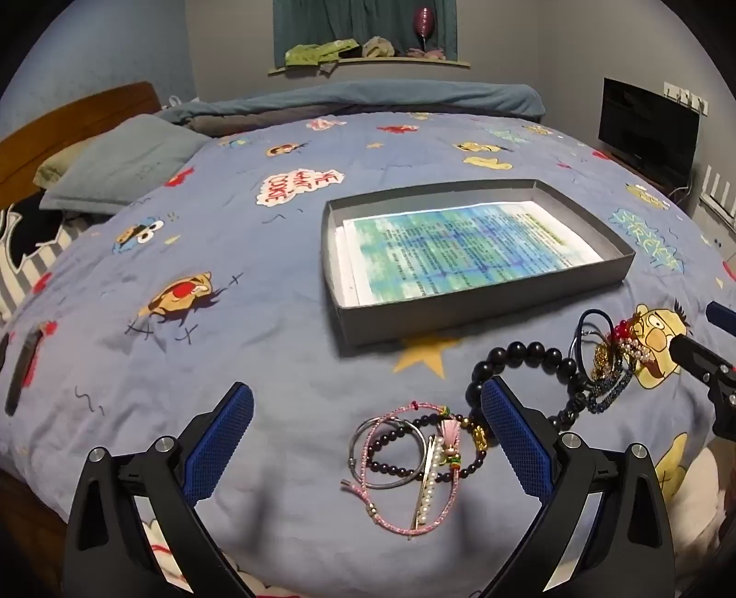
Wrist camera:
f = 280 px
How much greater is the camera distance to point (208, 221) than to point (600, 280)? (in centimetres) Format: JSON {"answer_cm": 18.2}
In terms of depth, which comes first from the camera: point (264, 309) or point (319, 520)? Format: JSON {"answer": "point (319, 520)"}
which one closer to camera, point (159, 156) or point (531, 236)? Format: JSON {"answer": "point (531, 236)"}
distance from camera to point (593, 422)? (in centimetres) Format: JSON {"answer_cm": 14.4}
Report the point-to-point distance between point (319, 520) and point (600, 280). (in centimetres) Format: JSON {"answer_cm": 29.1}
